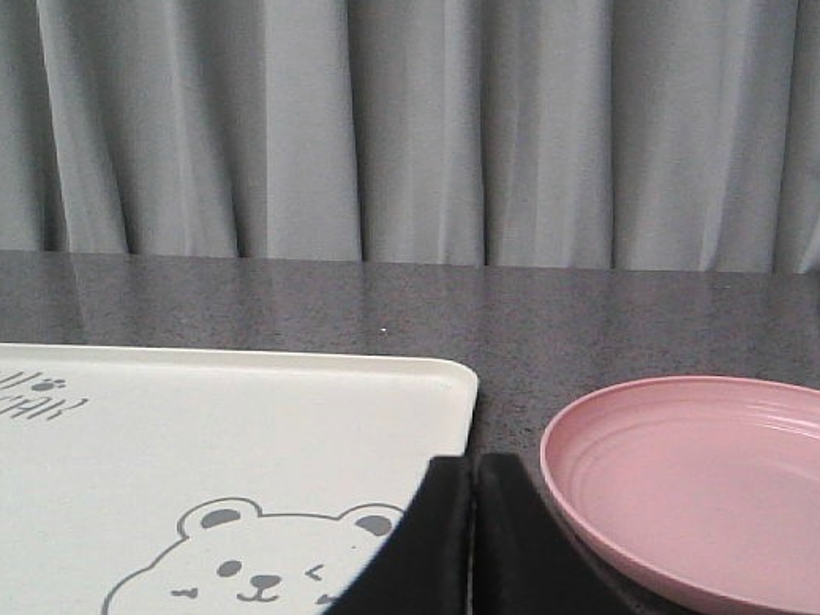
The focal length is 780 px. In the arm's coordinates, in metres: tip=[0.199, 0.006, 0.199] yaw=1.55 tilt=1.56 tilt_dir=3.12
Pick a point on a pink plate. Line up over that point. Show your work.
Pink plate: at (781, 508)
Where the gripper would land: below the picture
Gap right in the picture ≈ 0.140 m
Gap up in the picture ≈ 0.198 m
Picture right, in the arm's axes = (cos(yaw), sin(yaw)) = (cos(1.55), sin(1.55)) = (0.021, 1.000)
Picture up, in the arm's axes = (-sin(yaw), cos(yaw)) = (-1.000, 0.021)
Move = gap right · picture right + gap up · picture up = 0.140 · (0.021, 1.000) + 0.198 · (-1.000, 0.021) = (-0.195, 0.144) m
New position = tip + move = (0.199, 0.006) + (-0.195, 0.144) = (0.004, 0.150) m
Length of the move = √((-0.195)² + 0.144²) = 0.242 m
Lined up before moving (within 0.02 m)? 0.242 ≥ 0.02, so no
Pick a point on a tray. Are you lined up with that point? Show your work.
Tray: at (177, 503)
Where the gripper would land: below the picture
Gap right in the picture ≈ -0.135 m
Gap up in the picture ≈ 0.208 m
Picture right, in the arm's axes = (cos(yaw), sin(yaw)) = (cos(1.55), sin(1.55)) = (0.021, 1.000)
Picture up, in the arm's axes = (-sin(yaw), cos(yaw)) = (-1.000, 0.021)
Move = gap right · picture right + gap up · picture up = -0.135 · (0.021, 1.000) + 0.208 · (-1.000, 0.021) = (-0.211, -0.131) m
New position = tip + move = (0.199, 0.006) + (-0.211, -0.131) = (-0.012, -0.125) m
Length of the move = √((-0.211)² + (-0.131)²) = 0.248 m
Lined up (within 0.02 m)? 0.248 ≥ 0.02, so no
